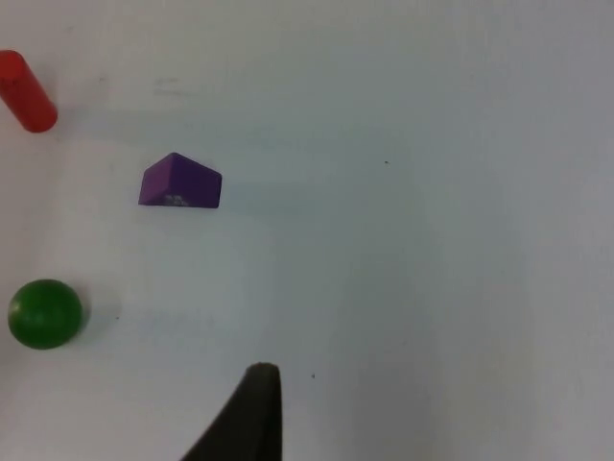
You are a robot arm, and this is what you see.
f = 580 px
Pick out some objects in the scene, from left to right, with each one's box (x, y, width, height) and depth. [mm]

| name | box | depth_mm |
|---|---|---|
| red cylinder | [0, 50, 58, 83] | 418 |
| green ball | [9, 279, 74, 71] | 363 |
| purple block | [139, 153, 83, 55] | 407 |

